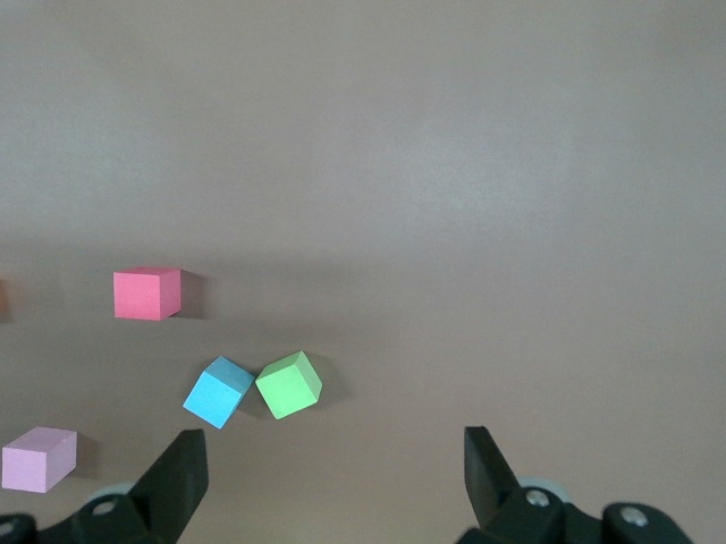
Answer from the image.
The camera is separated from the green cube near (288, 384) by 56.2 centimeters.
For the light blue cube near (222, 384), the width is 6.2 centimeters.
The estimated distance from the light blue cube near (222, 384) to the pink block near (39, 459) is 27.4 centimeters.
